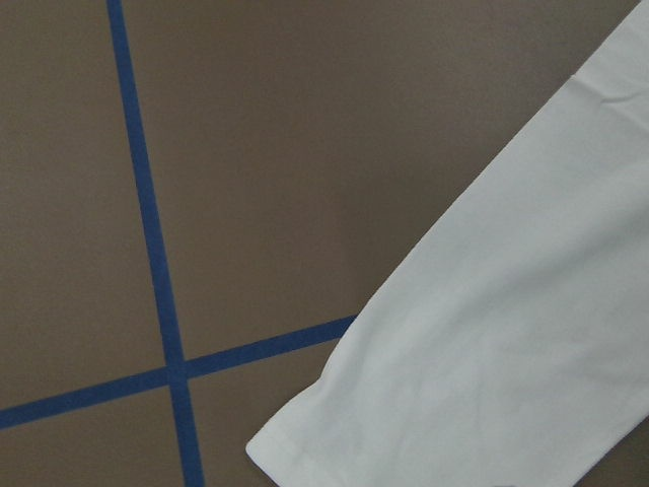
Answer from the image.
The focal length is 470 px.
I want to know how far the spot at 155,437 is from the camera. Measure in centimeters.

24.5

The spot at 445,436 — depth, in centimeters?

24.3

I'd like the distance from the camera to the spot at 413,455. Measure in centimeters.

24.0

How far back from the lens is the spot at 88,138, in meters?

0.296

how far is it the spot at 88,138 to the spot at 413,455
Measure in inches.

10.5

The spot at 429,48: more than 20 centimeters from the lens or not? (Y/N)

Y

